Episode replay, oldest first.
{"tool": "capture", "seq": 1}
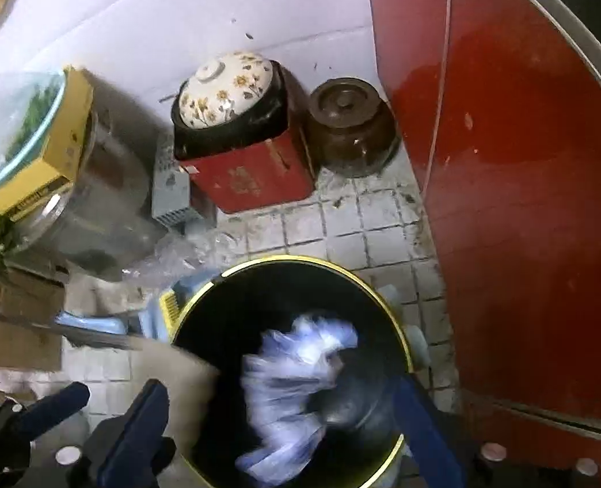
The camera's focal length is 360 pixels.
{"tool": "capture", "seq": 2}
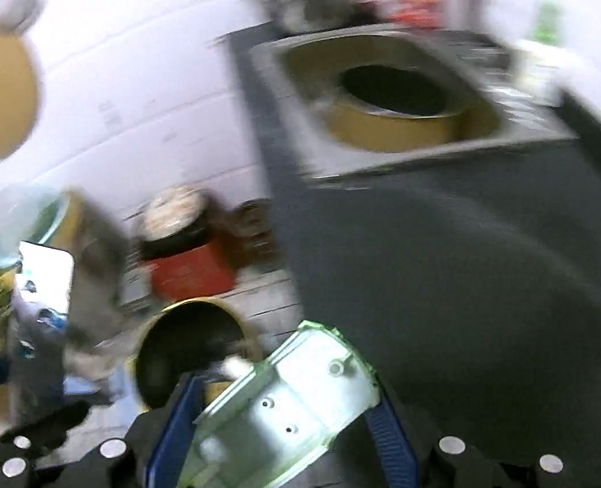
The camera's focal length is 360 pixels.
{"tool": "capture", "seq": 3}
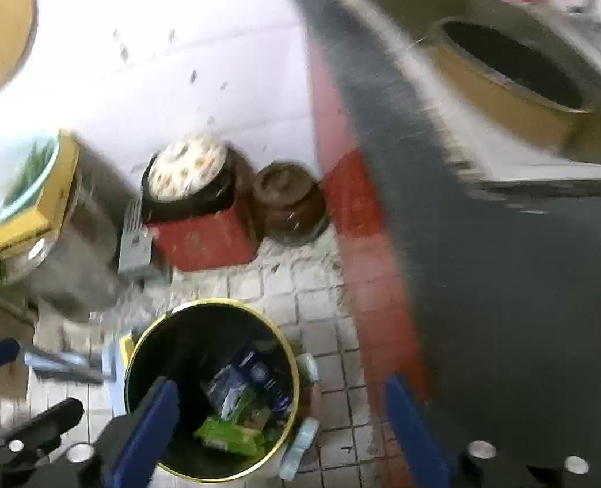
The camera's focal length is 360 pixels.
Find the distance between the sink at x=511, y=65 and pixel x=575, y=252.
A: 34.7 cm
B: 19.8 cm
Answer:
A
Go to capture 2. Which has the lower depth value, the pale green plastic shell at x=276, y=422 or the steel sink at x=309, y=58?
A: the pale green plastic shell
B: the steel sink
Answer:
A
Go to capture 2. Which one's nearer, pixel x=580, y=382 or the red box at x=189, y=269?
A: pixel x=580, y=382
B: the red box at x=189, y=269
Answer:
A
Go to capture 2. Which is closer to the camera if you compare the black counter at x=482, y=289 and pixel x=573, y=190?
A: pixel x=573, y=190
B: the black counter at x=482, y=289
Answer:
B
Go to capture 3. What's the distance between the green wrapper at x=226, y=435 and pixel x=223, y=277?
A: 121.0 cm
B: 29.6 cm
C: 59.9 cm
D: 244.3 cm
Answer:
C
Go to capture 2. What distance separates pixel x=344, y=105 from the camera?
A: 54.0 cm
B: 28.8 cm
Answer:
A
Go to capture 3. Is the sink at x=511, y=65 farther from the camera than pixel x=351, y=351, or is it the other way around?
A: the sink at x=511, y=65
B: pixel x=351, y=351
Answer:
B
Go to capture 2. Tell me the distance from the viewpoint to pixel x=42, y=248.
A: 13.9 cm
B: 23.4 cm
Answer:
A
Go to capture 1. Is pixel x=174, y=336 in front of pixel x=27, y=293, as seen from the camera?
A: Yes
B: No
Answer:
A
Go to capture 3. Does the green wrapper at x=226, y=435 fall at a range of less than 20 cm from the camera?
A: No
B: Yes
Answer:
A
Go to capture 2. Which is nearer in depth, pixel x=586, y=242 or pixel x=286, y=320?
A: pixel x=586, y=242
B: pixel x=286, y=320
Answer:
A
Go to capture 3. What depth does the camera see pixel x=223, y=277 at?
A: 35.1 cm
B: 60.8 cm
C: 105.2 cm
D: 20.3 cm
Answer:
C
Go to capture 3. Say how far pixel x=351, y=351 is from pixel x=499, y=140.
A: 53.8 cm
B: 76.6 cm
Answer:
B
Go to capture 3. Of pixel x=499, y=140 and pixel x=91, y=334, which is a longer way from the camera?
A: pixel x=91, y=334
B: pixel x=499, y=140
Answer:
A
